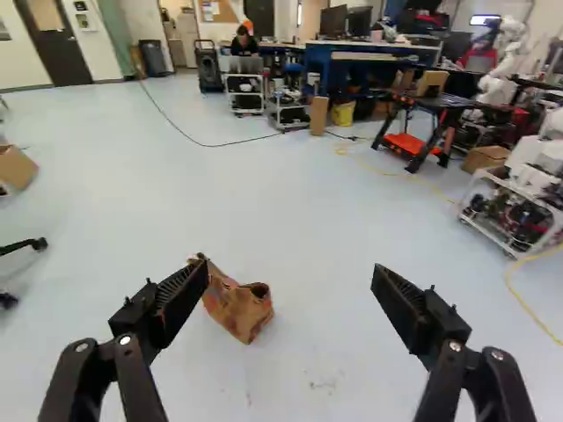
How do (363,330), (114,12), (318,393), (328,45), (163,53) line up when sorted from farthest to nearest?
(163,53) → (114,12) → (328,45) → (363,330) → (318,393)

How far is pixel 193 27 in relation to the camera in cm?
647.7

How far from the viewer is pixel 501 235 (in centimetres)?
142.9

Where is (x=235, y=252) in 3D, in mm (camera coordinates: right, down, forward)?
(-353, 216, 1385)

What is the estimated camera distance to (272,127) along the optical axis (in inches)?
128.91

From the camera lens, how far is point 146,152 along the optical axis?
251.9 cm

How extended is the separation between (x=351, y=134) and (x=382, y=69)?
3.817ft

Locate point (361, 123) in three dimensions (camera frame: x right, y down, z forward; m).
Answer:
(1.199, -1.586, 3.454)

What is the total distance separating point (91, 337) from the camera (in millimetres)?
966

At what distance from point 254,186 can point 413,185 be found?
5.031ft

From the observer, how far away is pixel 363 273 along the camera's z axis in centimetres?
126.2

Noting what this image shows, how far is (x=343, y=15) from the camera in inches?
128.08

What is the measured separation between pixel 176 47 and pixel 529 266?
949.5cm

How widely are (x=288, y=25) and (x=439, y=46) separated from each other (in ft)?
18.58

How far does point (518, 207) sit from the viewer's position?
1224 mm

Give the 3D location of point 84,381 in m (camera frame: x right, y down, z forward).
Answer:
(-0.088, 0.070, 0.086)

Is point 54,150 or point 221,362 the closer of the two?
point 221,362

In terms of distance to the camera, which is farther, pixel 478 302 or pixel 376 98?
pixel 376 98

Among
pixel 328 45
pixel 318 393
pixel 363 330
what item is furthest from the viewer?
pixel 328 45

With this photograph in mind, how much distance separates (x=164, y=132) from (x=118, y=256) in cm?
238.6

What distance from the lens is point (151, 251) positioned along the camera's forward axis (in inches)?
54.52

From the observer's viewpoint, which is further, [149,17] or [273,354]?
[149,17]

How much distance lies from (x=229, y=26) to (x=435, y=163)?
7.67m
